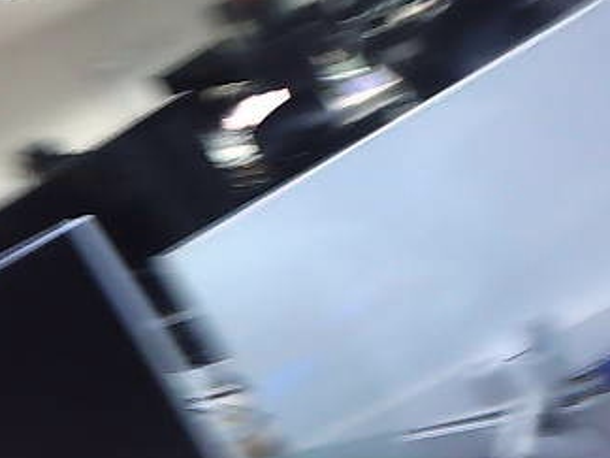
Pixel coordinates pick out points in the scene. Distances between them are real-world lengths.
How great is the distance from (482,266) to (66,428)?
1.336 ft

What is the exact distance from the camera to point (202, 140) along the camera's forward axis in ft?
3.153

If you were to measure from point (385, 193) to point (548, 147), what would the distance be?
0.155 meters

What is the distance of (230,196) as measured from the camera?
0.958 meters

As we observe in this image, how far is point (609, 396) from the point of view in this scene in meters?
0.690

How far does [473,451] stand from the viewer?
774mm

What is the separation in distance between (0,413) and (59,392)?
8.6 cm

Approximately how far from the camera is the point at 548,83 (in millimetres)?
786

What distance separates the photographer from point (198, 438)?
67.2 cm

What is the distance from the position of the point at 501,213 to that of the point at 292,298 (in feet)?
0.711

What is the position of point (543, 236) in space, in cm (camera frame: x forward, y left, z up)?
(82.2, -22.4, -0.6)

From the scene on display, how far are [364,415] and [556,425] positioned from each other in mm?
220

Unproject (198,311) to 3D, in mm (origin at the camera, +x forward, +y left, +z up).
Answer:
(865, 107, -83)

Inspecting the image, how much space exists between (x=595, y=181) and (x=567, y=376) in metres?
0.199

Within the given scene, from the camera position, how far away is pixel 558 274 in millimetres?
830

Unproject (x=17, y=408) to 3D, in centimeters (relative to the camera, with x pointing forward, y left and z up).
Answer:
(75.5, 25.2, -15.6)

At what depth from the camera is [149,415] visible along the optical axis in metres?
0.682

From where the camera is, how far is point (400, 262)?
2.740 feet
